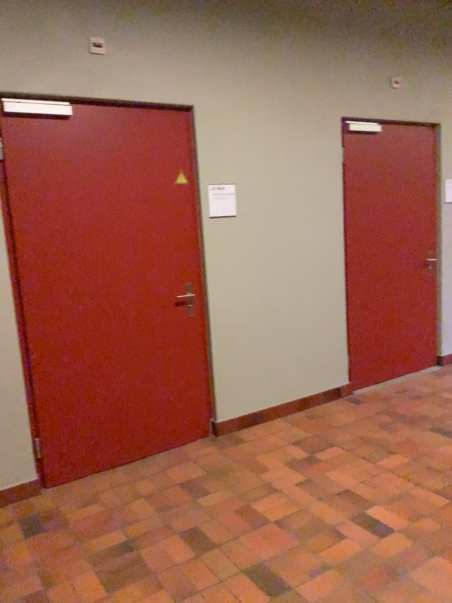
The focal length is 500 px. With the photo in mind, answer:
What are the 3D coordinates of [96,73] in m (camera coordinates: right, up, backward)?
(-0.72, 1.25, -2.81)

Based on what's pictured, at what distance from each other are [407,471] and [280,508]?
2.59 feet

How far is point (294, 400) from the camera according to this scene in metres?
3.83

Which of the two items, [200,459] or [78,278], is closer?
[78,278]

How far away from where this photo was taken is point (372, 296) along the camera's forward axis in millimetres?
4227

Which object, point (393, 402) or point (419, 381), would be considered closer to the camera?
point (393, 402)

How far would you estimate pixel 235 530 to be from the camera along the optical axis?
92.9 inches

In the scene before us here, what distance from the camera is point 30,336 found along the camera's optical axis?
2.77 meters

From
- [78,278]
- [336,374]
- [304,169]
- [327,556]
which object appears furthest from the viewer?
[336,374]

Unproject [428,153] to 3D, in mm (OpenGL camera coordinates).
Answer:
(1812, 1262, -4453)

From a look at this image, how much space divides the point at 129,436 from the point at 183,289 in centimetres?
98

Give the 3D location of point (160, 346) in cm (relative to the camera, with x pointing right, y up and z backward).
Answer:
(-42, -33, -321)

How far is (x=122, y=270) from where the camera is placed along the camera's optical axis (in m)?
3.03

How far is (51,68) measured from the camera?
268 cm

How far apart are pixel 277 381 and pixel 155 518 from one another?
1.50 m

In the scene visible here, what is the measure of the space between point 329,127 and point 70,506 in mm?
3095

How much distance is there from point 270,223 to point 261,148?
1.71 feet

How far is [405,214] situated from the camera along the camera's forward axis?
437 cm

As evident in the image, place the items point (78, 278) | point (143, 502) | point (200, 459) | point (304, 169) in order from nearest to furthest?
1. point (143, 502)
2. point (78, 278)
3. point (200, 459)
4. point (304, 169)

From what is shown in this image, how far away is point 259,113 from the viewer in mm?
3418

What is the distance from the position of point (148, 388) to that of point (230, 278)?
0.92 meters

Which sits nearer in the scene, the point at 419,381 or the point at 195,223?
the point at 195,223

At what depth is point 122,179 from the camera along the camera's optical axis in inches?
117
